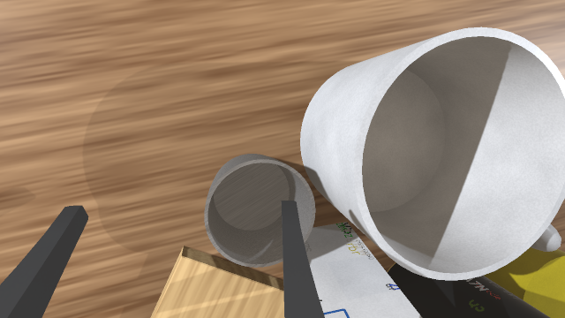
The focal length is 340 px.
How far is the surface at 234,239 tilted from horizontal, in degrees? 85 deg
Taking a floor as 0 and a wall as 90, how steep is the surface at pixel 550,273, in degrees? 0 deg
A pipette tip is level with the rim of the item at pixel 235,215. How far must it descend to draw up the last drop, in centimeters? 3.7 cm
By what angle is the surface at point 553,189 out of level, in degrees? 89 deg
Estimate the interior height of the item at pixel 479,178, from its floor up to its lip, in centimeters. 7.2 cm
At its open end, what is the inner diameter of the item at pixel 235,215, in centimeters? 4.8 cm
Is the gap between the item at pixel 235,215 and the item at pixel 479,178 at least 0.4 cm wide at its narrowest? yep
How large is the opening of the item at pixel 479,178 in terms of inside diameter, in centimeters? 8.8 cm
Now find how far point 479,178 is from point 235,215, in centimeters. 13.0 cm
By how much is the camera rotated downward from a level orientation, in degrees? 75 deg
